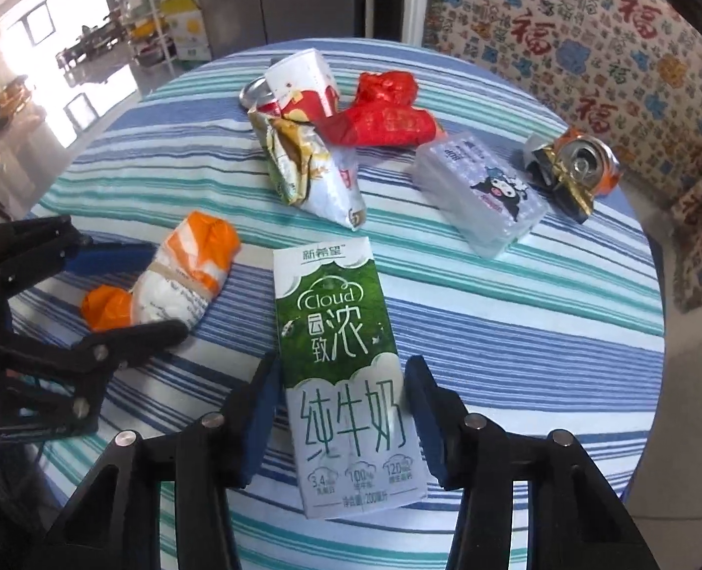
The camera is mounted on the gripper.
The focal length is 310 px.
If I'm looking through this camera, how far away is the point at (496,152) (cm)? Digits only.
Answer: 23.9
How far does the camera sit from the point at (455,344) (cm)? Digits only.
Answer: 15.9
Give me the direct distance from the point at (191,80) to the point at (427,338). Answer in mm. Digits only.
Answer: 425
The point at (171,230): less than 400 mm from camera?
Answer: yep
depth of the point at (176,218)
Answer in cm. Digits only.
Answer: 19.3
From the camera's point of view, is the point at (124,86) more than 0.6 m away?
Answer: yep
